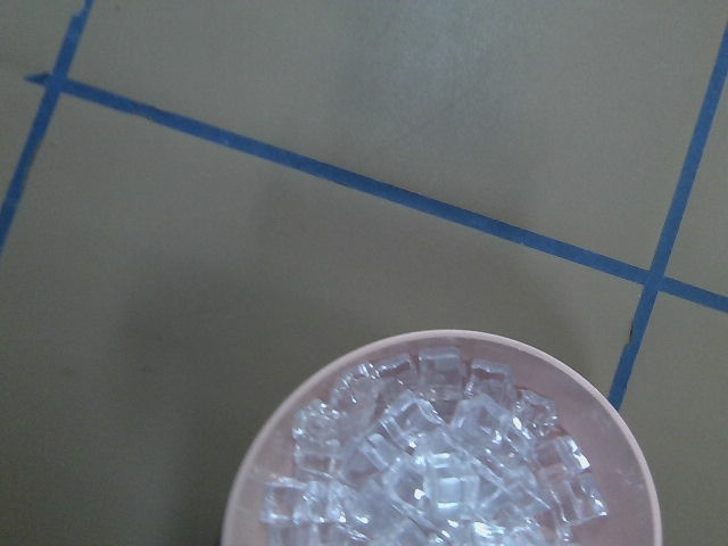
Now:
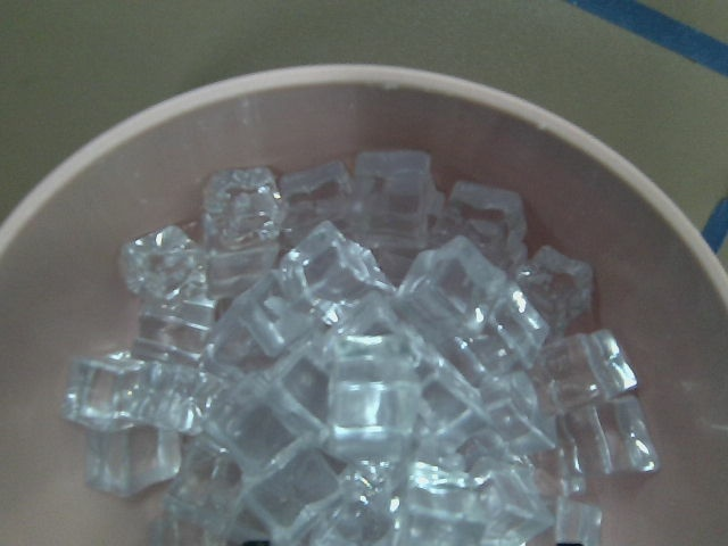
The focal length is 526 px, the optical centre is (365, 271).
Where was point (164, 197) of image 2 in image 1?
[320, 385]
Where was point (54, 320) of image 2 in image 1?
[265, 461]
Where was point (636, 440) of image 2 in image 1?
[595, 499]
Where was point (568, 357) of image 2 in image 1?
[548, 453]
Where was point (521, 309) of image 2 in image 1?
[519, 428]
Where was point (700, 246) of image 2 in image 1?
[599, 396]
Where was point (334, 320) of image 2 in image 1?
[415, 445]
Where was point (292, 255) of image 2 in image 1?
[387, 409]
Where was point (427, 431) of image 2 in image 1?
[475, 507]
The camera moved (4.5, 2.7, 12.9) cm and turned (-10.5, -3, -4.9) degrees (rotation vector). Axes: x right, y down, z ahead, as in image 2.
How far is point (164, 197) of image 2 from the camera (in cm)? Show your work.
Match in image 1: (320, 385)
Lens distortion: small
With the camera's turn undone = (320, 385) rotated by (10.5, 3, 4.9) degrees = (343, 284)
Shift in x = 343 - 164 = 179 px
Pixels from centre = 343 - 365 = -22 px
Depth = (focal length * move right - pixels from centre * move ahead) / shift = (526 * 4.5 - (-22) * 12.9) / 179 = (2367 - (-283.8)) / 179 = 2650.8 / 179 = 14.8 cm
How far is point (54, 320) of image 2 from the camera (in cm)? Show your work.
Match in image 1: (265, 461)
Lens distortion: small
With the camera's turn undone = (265, 461) rotated by (10.5, 3, 4.9) degrees = (286, 349)
Shift in x = 286 - 54 = 232 px
Pixels from centre = 286 - 365 = -79 px
Depth = (focal length * move right - pixels from centre * move ahead) / shift = (526 * 4.5 - (-79) * 12.9) / 232 = (2367 - (-1019.1)) / 232 = 3386.1 / 232 = 14.6 cm
